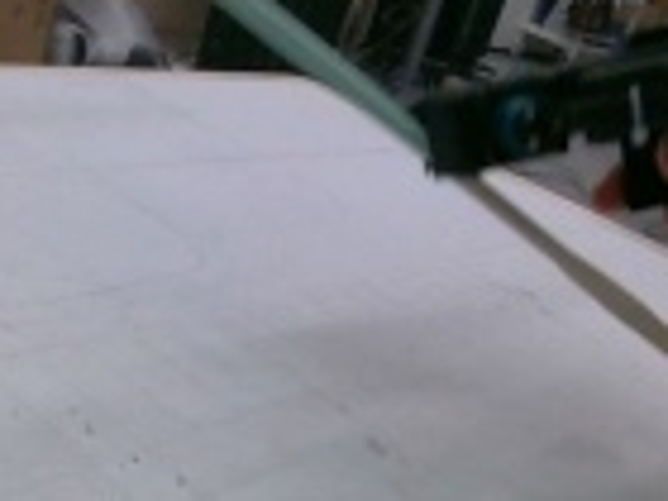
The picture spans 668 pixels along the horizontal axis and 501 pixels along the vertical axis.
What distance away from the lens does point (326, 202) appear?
0.534 metres

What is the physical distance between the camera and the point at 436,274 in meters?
0.486

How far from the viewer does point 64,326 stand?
0.329 metres

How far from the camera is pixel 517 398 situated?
391 millimetres

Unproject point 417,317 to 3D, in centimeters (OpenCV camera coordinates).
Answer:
(3.3, 2.8, 43.1)

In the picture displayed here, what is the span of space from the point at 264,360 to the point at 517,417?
0.312 ft

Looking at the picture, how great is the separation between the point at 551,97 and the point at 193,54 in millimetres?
3189

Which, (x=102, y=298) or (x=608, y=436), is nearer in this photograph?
(x=102, y=298)

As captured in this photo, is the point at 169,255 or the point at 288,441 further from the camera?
the point at 169,255

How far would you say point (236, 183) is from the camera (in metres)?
0.515

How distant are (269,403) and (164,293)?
0.237 ft

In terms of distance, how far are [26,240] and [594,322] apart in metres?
0.266

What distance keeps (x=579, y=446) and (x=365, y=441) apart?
0.298ft

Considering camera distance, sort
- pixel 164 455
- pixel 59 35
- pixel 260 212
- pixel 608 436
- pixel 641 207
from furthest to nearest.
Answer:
1. pixel 59 35
2. pixel 260 212
3. pixel 608 436
4. pixel 641 207
5. pixel 164 455

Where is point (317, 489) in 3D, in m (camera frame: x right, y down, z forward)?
(-0.005, 0.068, 0.290)

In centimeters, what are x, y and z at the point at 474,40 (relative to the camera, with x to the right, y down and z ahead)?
(50.1, -76.0, 394.7)

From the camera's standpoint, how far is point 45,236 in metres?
0.389

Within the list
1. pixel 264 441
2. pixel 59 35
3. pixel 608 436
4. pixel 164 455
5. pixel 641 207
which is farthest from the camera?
pixel 59 35

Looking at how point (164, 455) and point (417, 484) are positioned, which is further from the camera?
point (417, 484)

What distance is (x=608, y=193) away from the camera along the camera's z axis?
34.4cm

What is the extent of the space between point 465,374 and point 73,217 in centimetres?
16.7

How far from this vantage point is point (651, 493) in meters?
0.357

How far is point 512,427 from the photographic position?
367 mm
